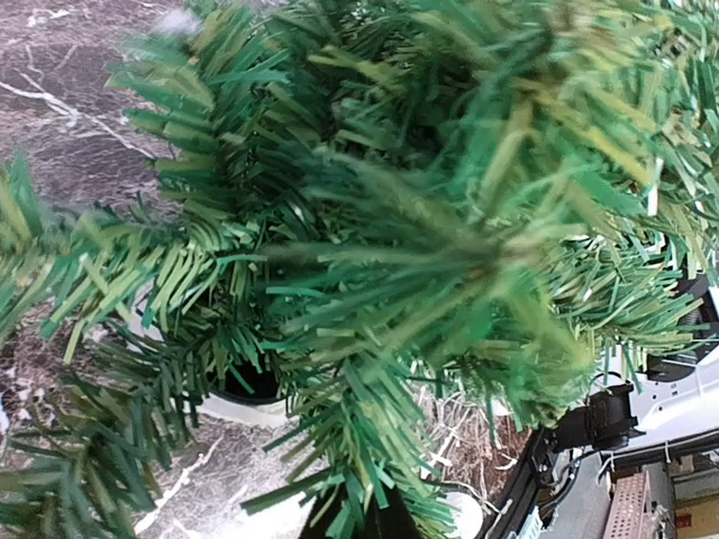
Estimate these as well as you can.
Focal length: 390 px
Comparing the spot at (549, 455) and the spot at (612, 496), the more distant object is the spot at (612, 496).
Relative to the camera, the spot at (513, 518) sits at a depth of 37.5 centimeters.
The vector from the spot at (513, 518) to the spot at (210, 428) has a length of 38.8 centimeters.
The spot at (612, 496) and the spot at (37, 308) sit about 104.4 centimeters from each other.
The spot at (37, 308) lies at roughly 16.6 centimeters from the camera.
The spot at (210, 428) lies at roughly 21.3 centimeters from the camera.
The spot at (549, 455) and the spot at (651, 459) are 37.0 centimeters apart.
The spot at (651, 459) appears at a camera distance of 55.8 centimeters.
